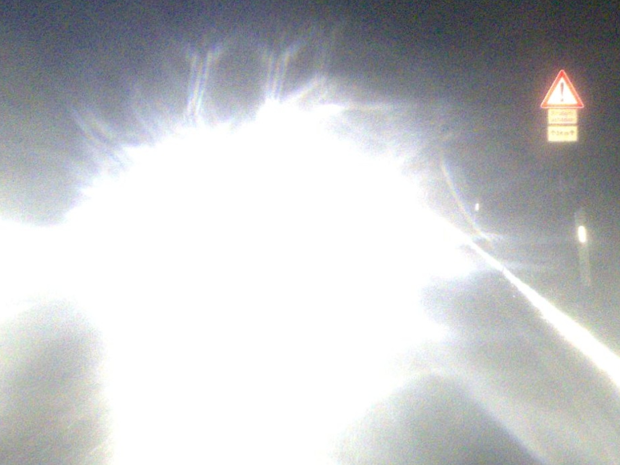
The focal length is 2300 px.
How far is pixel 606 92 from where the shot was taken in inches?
1742

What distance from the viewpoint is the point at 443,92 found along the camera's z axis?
44.3m

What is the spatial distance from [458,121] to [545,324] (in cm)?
2181

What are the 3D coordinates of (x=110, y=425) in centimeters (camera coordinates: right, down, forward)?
(-124, 118, 1438)

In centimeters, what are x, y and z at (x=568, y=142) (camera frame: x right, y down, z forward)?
(501, -173, 4443)

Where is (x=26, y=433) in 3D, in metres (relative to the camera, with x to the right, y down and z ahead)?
(-1.70, 1.19, 13.94)

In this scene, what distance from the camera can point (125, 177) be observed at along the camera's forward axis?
170 ft

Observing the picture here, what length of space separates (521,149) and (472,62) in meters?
1.92

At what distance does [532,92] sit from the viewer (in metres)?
44.5

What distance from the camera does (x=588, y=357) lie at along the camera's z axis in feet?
61.4

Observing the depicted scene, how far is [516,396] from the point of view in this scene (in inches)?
609

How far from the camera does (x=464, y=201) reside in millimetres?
44677

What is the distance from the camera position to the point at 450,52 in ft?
146

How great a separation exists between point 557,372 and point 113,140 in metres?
35.2

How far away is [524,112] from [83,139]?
11.6 m

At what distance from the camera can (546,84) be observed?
44447 mm

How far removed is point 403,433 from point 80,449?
6.61 feet

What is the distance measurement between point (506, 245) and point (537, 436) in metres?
31.1
